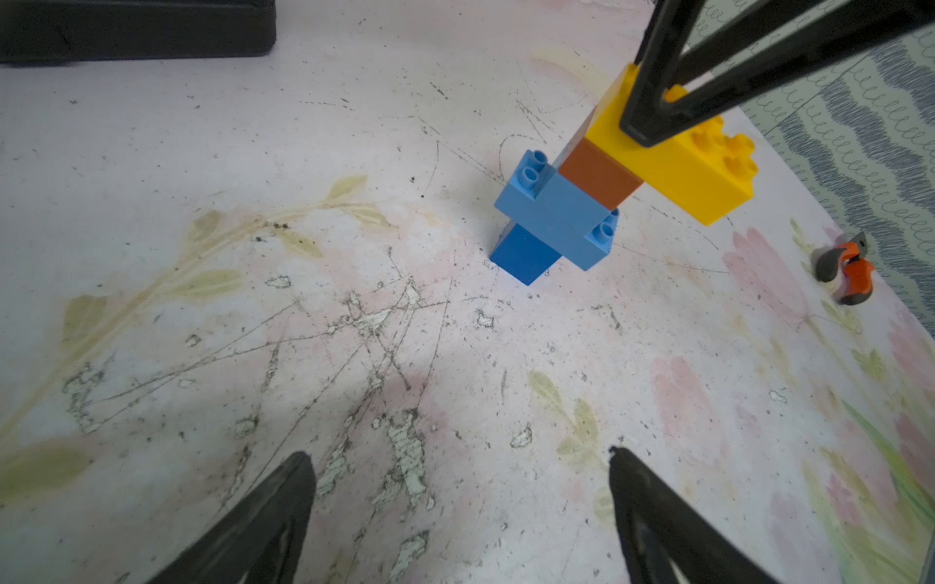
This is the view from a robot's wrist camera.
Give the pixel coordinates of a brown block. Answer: (597, 174)
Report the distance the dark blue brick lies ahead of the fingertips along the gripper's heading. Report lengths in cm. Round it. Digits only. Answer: 12
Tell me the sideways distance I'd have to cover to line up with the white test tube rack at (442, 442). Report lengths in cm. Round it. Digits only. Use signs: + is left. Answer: Not visible
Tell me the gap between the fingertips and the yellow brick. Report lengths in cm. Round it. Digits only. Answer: 13
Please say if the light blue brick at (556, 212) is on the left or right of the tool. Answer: right
